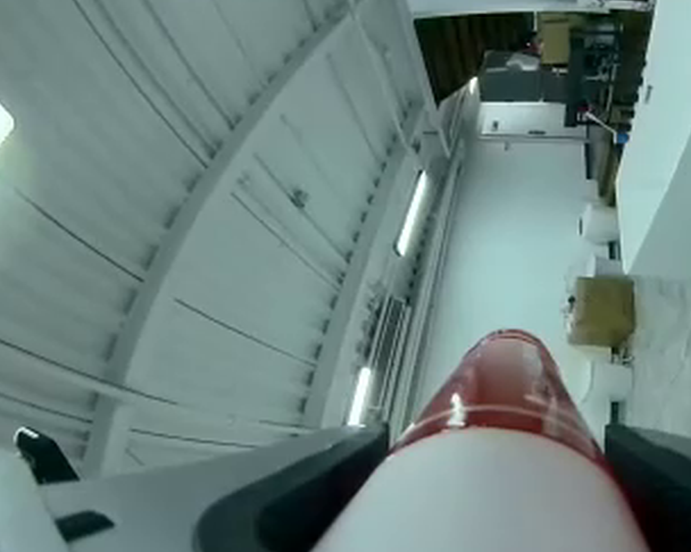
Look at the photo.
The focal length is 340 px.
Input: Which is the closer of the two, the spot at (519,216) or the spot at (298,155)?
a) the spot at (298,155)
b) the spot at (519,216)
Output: a
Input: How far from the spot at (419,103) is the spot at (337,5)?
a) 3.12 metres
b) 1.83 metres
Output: b
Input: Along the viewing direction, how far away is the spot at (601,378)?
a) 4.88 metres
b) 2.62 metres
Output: b
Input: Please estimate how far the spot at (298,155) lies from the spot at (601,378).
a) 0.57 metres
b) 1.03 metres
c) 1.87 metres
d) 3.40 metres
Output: d
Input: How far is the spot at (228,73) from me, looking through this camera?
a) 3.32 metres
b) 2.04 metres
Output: b
